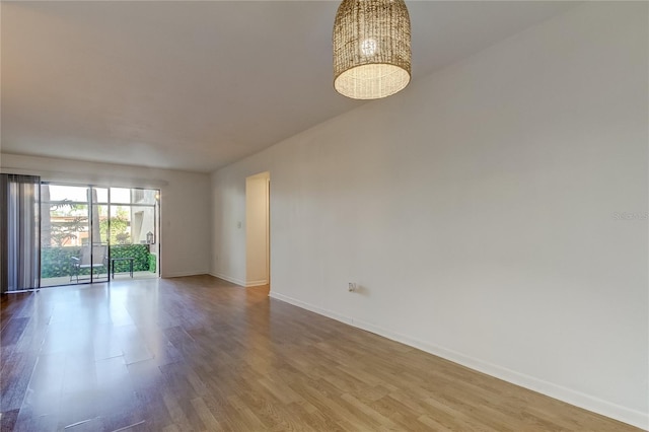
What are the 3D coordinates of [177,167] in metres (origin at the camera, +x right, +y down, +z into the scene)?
(-3.56, -1.17, 7.66)

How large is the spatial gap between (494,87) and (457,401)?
2.45 metres

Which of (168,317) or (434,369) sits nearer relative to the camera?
(434,369)

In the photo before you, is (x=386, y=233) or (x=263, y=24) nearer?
(x=263, y=24)

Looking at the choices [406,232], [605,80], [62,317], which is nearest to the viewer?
[605,80]

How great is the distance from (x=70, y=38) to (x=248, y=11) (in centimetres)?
144

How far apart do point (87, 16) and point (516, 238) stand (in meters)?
3.51

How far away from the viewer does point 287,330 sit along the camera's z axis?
378 cm

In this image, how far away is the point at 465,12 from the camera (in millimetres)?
2191

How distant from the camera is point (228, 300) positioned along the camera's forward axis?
5.34m

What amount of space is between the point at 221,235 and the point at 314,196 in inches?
160

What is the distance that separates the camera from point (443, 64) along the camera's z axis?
290cm

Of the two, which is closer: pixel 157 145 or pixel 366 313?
pixel 366 313

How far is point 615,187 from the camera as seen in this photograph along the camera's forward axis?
203 cm

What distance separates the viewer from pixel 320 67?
2916mm

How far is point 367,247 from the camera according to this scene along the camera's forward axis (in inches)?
148

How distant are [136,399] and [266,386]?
2.99 feet

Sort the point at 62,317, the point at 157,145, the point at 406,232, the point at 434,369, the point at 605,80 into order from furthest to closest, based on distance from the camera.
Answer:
the point at 157,145
the point at 62,317
the point at 406,232
the point at 434,369
the point at 605,80

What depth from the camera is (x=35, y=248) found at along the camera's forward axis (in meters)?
6.30

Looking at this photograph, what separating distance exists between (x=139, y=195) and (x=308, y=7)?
729 cm

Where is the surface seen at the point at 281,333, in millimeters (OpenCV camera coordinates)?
(-503, 1366, 3674)

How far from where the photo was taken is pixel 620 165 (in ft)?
6.60

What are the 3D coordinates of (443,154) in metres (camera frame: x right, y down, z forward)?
(1.13, -0.58, 2.98)
